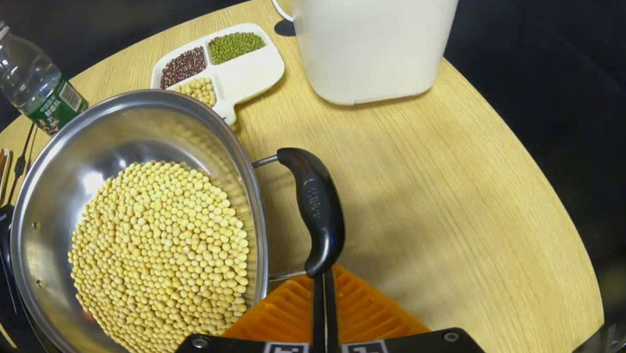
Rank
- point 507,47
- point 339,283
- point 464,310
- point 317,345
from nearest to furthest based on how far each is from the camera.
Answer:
1. point 317,345
2. point 339,283
3. point 464,310
4. point 507,47

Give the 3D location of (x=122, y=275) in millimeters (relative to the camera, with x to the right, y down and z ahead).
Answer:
(-163, 103, 183)

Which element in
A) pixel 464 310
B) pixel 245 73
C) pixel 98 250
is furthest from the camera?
pixel 245 73

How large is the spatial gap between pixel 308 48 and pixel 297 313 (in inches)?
8.34

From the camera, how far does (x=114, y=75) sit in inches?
13.89

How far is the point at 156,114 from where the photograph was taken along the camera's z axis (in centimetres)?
20.2

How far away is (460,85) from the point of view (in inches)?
9.72

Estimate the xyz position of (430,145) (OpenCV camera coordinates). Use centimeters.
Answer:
(10.1, -2.8, 22.0)

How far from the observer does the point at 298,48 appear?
0.305 meters

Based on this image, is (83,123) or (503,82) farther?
(503,82)

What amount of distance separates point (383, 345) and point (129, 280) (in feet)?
0.698

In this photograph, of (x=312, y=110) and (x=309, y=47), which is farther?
(x=312, y=110)

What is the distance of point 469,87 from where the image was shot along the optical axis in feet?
0.802

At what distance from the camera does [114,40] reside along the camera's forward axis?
0.404 meters

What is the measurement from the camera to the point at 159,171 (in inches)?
8.91

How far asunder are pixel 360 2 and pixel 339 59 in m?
0.056

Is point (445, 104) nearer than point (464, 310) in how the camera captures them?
No

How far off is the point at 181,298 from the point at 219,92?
0.732 ft

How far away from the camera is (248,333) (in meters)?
0.085

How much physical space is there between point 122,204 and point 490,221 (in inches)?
12.52

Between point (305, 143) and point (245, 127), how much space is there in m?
0.065

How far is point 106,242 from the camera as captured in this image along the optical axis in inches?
7.78

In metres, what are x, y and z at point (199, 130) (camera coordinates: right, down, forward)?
(-0.086, -0.037, 0.193)
